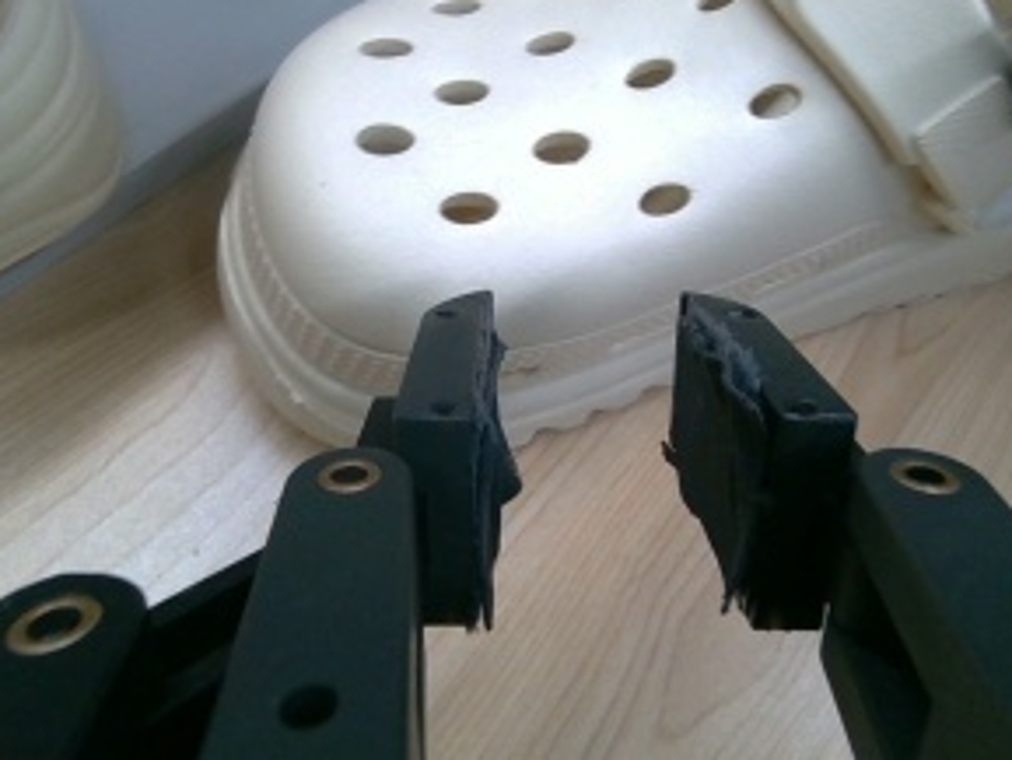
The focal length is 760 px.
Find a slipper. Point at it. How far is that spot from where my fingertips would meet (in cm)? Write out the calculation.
Where the fingertips would meet: at (579, 360), depth ~ 11.2 cm
Slipper: at (698, 110), depth ~ 13.9 cm
Ahead = object depth - fingertip depth = 13.9 - 11.2 = 2.7 cm
Right of the fingertips ~ 2.4 cm
Down from the fingertips ~ -4.5 cm
Total distance = sqrt(ahead**2 + right**2 + down**2) = sqrt(2.7**2 + 2.4**2 + (-4.5)**2) = 5.8 cm
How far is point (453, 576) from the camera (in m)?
0.082
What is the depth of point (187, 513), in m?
0.160
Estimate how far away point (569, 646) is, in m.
0.166
